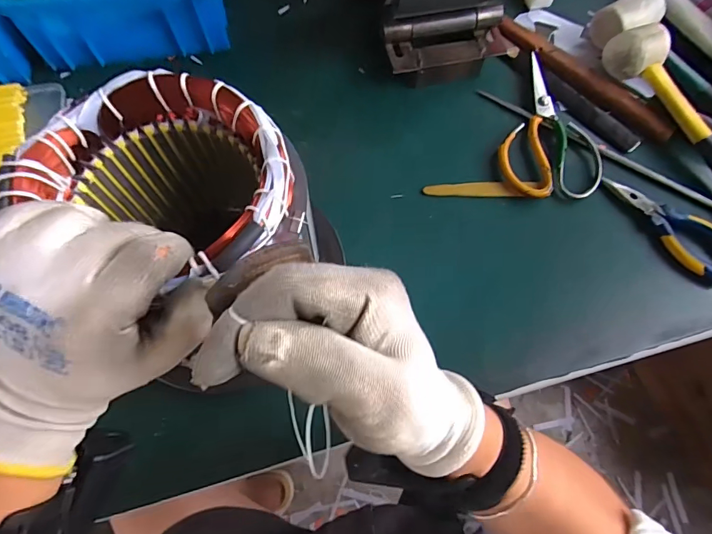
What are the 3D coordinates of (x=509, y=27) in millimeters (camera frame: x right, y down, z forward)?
(188, -291, 512)

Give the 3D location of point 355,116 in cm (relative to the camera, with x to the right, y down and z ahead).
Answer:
(0.1, -16.5, 47.5)

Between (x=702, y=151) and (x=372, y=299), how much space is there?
19.02 inches

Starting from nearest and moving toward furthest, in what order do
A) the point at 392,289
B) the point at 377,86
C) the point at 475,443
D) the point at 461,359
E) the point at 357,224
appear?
the point at 392,289, the point at 475,443, the point at 461,359, the point at 357,224, the point at 377,86

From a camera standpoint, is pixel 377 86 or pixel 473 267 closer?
pixel 473 267

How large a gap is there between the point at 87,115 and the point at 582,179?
1.393 ft

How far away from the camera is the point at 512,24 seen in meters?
0.522

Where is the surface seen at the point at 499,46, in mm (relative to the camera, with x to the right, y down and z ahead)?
(163, -249, 478)

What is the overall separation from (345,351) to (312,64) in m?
0.432

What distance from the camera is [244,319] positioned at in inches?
6.12

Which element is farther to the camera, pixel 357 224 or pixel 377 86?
pixel 377 86

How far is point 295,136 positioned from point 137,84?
0.207 meters

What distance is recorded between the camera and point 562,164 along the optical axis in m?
0.438

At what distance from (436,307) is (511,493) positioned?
19.8 cm

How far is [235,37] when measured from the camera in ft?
1.675

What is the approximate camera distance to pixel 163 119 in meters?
0.287

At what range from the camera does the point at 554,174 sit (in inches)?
17.15

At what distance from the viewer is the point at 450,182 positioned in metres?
0.440

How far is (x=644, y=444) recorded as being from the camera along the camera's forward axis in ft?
3.582

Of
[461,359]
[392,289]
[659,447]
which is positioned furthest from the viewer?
[659,447]

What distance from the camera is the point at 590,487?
0.264m

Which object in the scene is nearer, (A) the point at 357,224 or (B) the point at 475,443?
(B) the point at 475,443

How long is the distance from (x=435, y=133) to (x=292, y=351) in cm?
37.6
